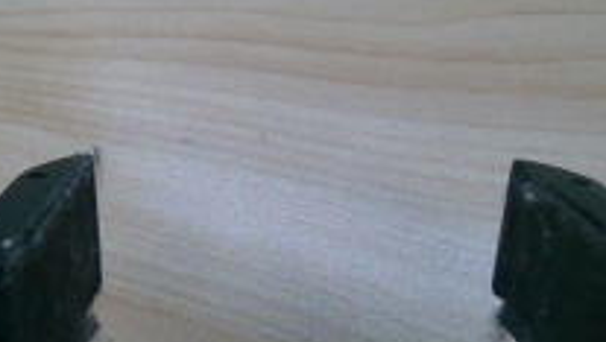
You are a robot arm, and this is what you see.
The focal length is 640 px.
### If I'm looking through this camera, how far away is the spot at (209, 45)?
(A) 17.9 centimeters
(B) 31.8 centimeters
A

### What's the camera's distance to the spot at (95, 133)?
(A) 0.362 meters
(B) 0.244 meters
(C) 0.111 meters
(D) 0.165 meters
D

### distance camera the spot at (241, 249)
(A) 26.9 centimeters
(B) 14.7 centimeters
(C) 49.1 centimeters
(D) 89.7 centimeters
B

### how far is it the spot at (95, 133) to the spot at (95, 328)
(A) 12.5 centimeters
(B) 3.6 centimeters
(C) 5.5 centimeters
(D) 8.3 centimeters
C

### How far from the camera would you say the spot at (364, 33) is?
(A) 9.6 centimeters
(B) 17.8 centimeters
B

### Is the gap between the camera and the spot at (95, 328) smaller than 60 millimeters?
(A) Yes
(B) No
B

